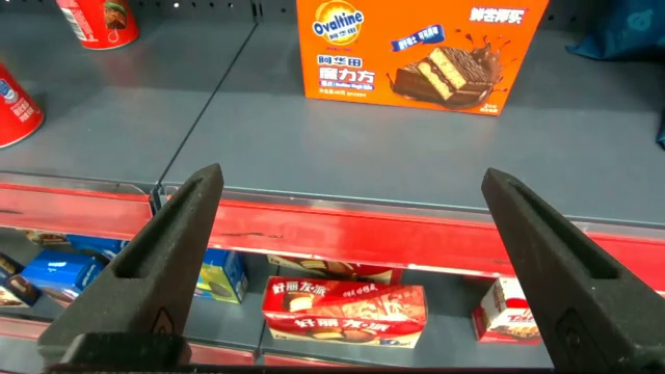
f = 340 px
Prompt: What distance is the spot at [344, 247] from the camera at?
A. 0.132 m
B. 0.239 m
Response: B

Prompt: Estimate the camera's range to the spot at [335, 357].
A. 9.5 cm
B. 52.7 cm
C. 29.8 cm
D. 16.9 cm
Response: B

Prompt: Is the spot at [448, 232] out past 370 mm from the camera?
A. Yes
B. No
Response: B

